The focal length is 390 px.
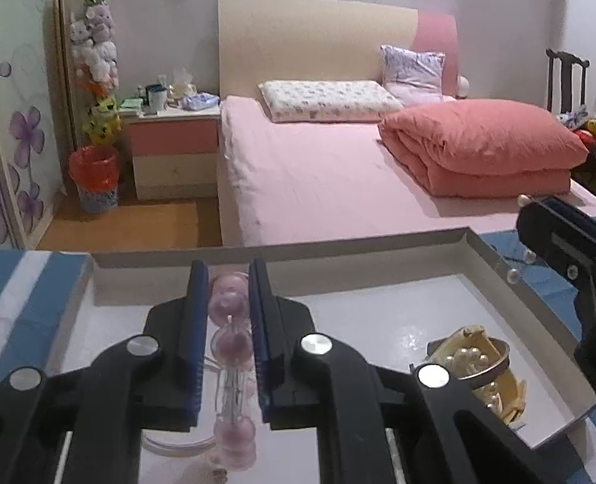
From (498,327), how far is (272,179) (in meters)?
0.966

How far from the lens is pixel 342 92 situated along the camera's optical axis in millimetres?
1760

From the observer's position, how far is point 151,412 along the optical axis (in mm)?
64

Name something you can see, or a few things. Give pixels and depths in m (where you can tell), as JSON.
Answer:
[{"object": "pink bead bracelet", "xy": [230, 340]}, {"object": "white tray", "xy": [362, 255], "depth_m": 0.310}]

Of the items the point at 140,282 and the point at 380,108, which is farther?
the point at 380,108

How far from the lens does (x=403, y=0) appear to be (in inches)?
74.09

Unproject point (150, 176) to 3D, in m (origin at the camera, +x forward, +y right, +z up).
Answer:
(1.770, -0.723, 0.314)

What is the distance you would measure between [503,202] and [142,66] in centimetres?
183.2

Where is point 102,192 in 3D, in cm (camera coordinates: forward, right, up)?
(164.4, -92.4, 21.6)

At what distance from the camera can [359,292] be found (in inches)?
11.83

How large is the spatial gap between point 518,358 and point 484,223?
89.9cm

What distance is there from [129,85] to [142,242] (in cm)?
91.5

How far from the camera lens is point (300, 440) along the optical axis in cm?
19.2

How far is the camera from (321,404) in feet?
0.234

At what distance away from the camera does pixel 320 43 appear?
186.2 cm

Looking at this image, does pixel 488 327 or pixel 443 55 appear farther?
pixel 443 55

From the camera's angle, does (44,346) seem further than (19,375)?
Yes

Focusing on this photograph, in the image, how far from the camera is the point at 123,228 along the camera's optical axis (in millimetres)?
1619
